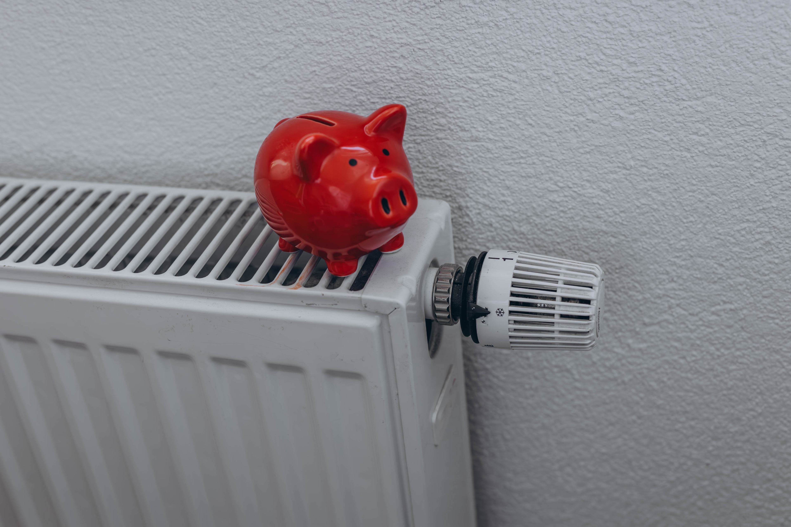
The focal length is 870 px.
[request] Measure the width of the thermostatic radiator valve seen at (x=518, y=300) from the image.
[reply] about 4.9 cm
[request] The pig's ear seen at (x=312, y=155), length end to end?
[reply] about 2.2 cm
[request] How wide does the hand have to open to take the pig's snout?
[reply] about 2.5 cm
[request] How wide is the red piggy bank from the gripper's point of view?
[reply] about 7.1 cm
[request] How long is the thermostatic radiator valve seen at (x=518, y=300) in actual size?
[reply] about 9.0 cm
[request] Work out how far the knurled metal nut is from the camera's viewpoint.
[reply] about 45.0 cm
